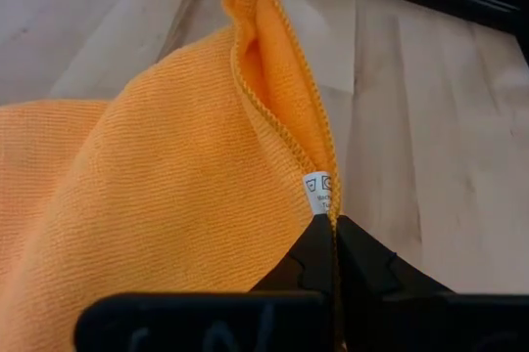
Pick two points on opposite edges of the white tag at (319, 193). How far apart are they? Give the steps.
Actual size ≈ 1.4 cm
Opposite edges: (314, 172), (324, 212)
Apparent size = sqrt((324 - 314)^2 + (212 - 172)^2) = 41 px
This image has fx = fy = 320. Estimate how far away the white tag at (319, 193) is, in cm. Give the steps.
Depth = focal length * actual size / apparent size = 320 * 1.4 / 41 = 10.9 cm
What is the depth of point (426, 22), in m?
0.341
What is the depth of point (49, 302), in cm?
11.6
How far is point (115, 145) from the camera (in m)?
0.141
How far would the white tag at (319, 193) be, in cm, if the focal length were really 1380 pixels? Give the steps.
Depth = focal length * actual size / apparent size = 1380 * 1.4 / 41 = 47.1 cm
